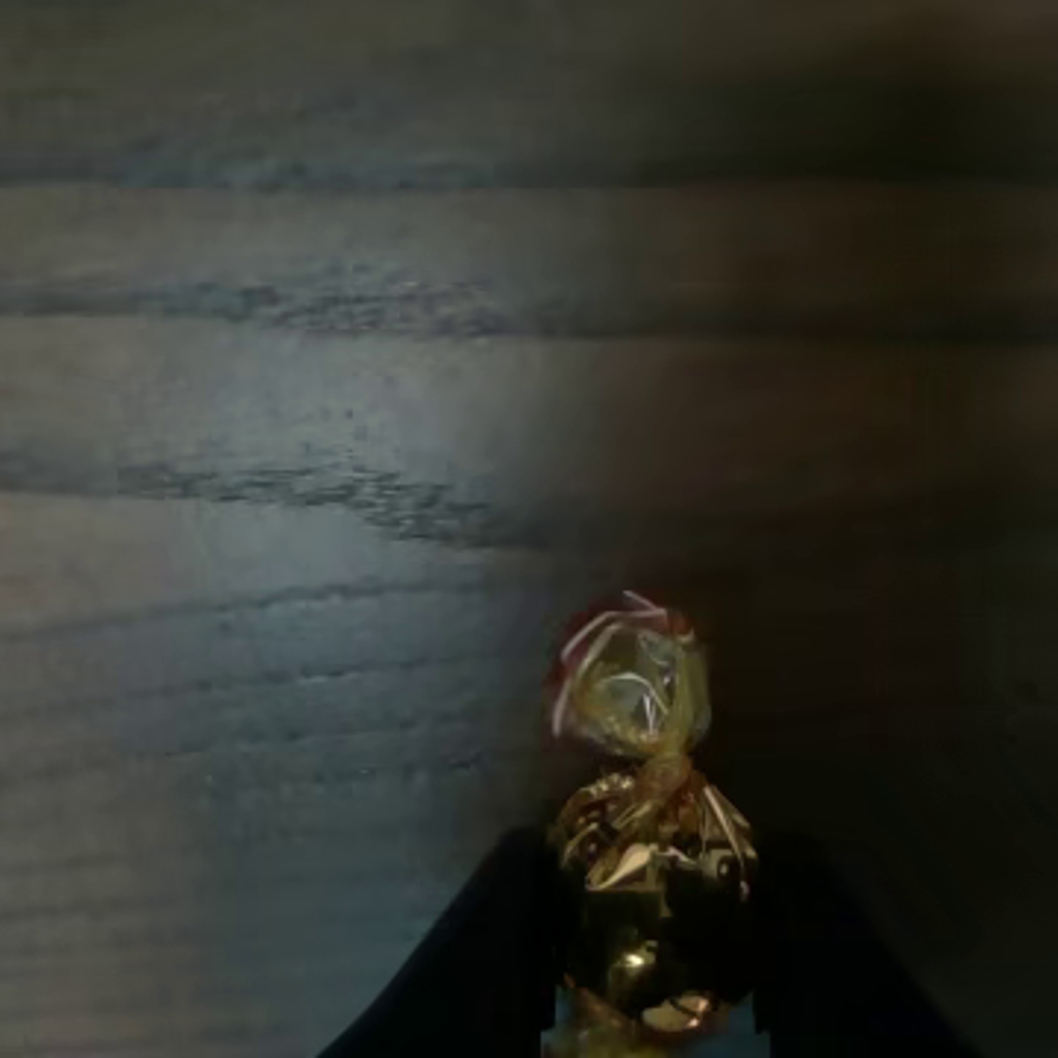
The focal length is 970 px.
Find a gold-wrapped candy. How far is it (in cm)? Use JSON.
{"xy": [653, 839], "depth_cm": 8.8}
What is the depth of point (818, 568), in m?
0.097
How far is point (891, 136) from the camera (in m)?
0.091
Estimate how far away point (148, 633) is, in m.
0.099
